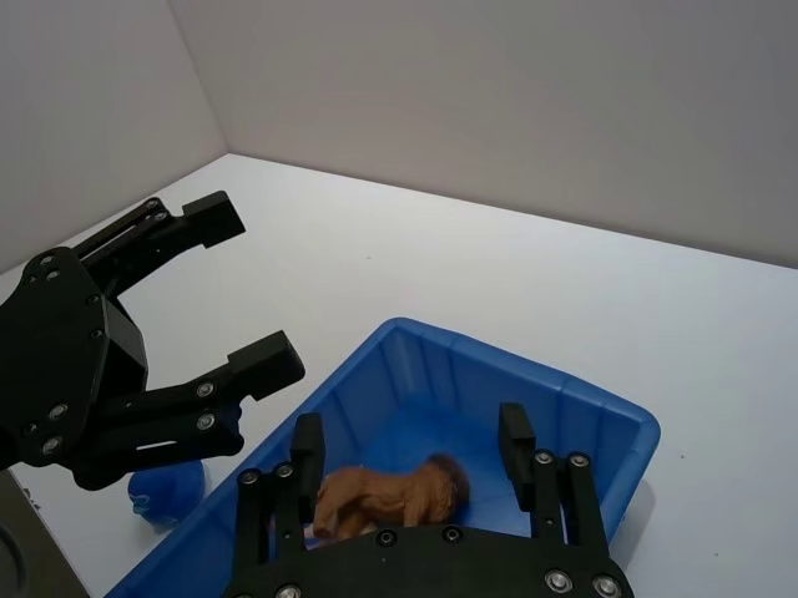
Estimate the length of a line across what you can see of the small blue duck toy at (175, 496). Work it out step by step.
Real size ≈ 4.6 cm
Edges: (132, 504), (204, 491)
Apparent size = √((204 − 132)² + (504 − 491)²) = 73 px
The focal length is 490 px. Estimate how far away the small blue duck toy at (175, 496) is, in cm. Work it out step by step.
Depth = focal length × real size ÷ apparent size = 490 × 4.6 ÷ 73 = 30.9 cm
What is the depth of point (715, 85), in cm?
36.4
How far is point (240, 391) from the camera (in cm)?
15.0
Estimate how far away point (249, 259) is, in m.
0.570
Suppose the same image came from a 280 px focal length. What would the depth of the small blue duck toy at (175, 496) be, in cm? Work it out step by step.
Depth = focal length × real size ÷ apparent size = 280 × 4.6 ÷ 73 = 17.6 cm
